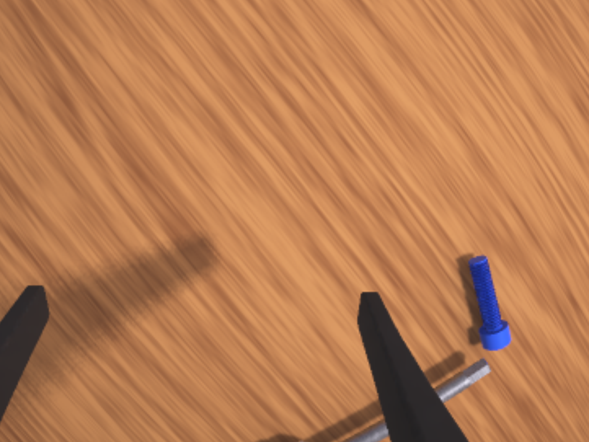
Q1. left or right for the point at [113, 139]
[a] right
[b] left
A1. [b]

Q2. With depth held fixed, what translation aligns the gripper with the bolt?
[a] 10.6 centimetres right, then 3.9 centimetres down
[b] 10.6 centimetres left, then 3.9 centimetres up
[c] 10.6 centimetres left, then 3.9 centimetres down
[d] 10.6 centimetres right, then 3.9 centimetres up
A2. [a]

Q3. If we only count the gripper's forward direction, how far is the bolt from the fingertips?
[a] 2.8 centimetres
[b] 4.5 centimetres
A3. [b]

